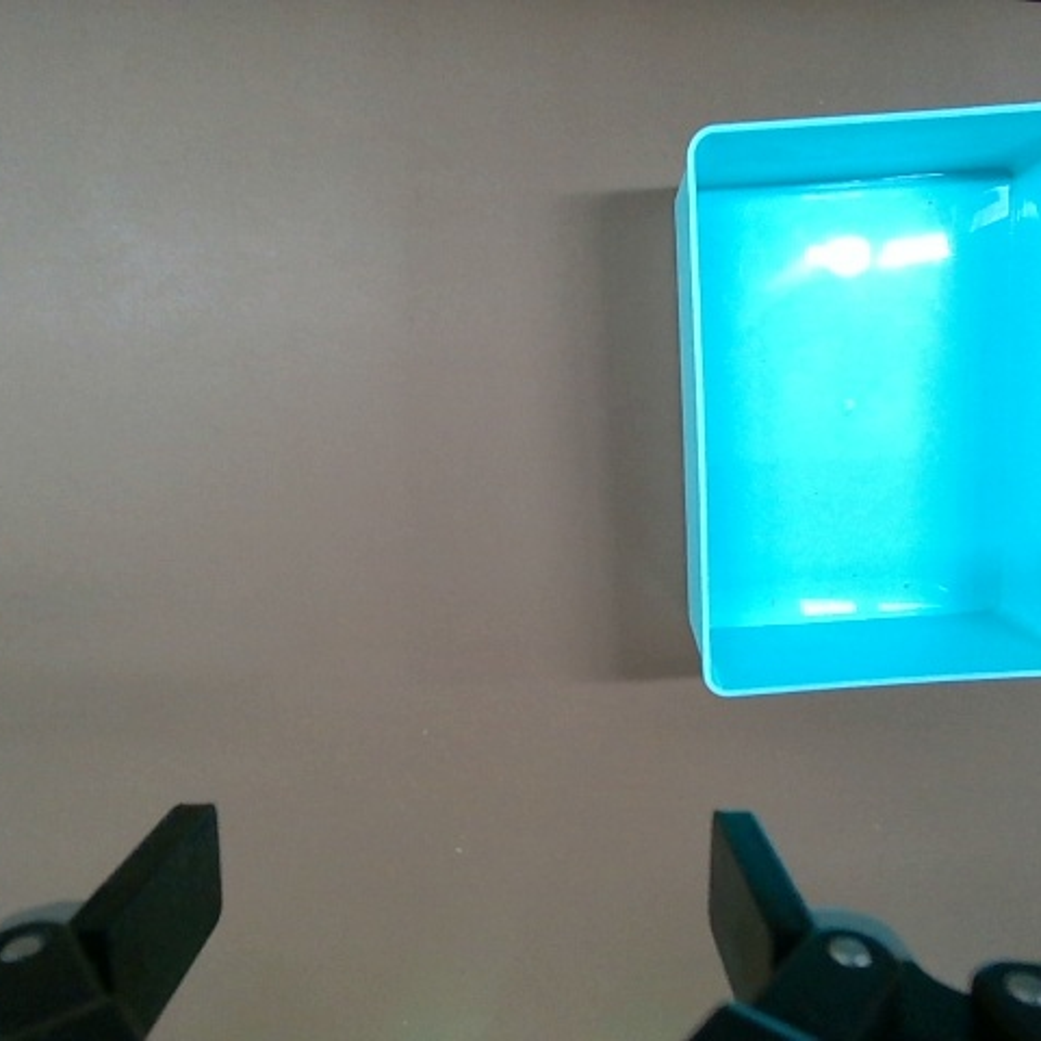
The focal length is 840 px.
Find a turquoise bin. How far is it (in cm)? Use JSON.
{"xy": [905, 280], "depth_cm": 55.9}
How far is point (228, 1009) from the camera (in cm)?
65.6
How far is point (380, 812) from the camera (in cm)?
62.6
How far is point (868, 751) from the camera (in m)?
0.62
